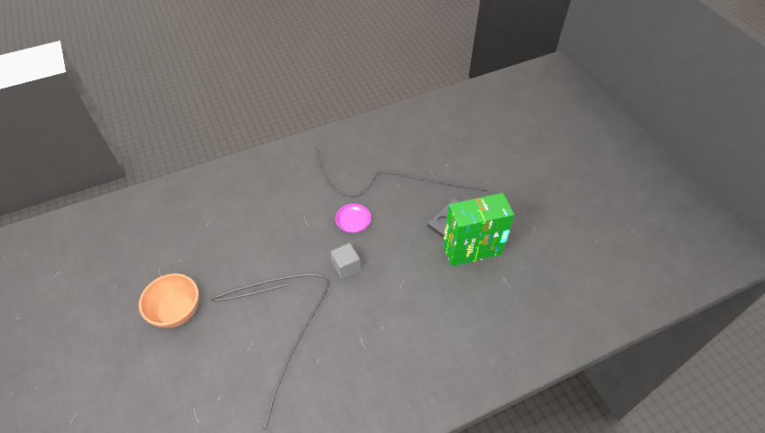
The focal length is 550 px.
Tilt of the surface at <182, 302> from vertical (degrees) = 90
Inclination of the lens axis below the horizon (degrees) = 53
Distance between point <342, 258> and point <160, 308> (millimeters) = 291
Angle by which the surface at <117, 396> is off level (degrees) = 0
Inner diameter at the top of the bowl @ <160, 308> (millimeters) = 80
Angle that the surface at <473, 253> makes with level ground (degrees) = 90
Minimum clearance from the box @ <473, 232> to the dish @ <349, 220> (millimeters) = 130
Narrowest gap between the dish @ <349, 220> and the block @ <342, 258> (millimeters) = 38
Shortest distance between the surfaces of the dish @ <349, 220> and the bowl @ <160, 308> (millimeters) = 248
